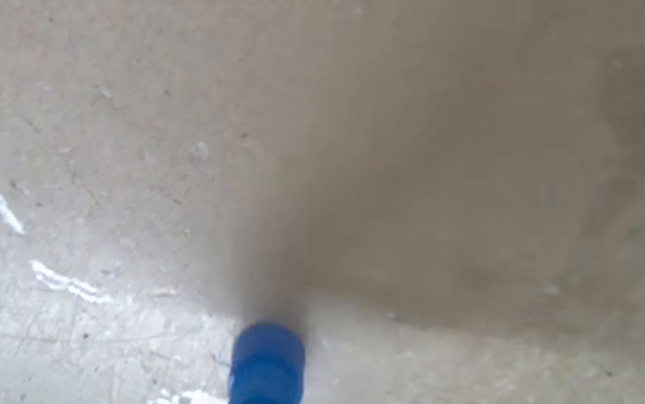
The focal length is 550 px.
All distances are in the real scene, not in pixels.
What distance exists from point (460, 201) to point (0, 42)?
0.096m

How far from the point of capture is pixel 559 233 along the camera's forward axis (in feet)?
0.382

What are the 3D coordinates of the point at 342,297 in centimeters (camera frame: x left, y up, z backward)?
(-0.4, -1.8, -11.9)

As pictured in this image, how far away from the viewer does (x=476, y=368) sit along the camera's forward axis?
126 millimetres

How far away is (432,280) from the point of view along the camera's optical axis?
119 millimetres

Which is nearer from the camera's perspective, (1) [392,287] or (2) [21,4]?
(2) [21,4]

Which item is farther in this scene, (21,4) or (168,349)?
(168,349)

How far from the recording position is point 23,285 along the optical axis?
116 mm

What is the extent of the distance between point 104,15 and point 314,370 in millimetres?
83

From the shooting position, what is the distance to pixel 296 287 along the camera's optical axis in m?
0.118

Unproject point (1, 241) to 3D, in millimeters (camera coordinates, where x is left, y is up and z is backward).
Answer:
(69, -8, -113)

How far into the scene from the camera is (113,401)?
0.126 m

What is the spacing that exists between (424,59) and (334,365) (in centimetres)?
6.4

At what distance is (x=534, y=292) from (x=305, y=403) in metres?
0.054

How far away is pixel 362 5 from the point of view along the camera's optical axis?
3.97 inches

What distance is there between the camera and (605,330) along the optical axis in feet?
0.406

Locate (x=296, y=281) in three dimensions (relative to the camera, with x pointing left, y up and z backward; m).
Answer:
(0.006, -0.015, -0.118)

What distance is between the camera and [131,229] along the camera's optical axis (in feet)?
0.371

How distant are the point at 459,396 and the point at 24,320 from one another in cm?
9.8

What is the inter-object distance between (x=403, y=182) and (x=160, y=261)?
5.3 cm

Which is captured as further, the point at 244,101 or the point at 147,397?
the point at 147,397
